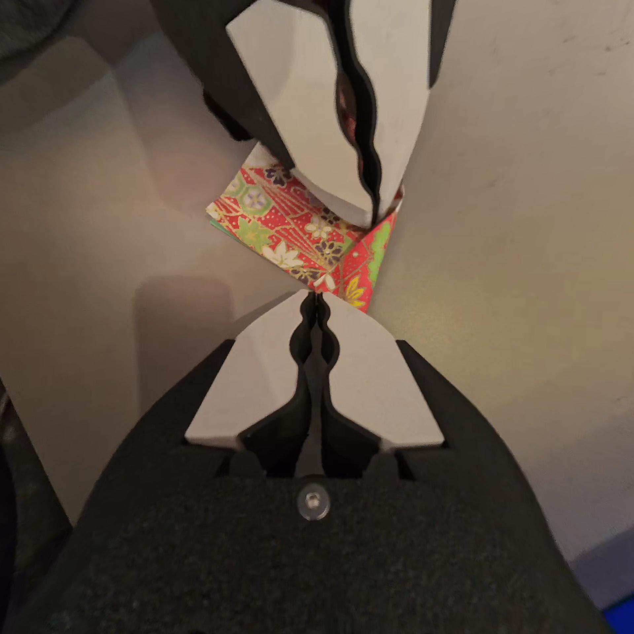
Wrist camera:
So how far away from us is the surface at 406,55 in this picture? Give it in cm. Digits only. 8.9
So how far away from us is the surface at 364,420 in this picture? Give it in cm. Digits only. 6.8
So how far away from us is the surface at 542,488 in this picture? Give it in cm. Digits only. 14.4
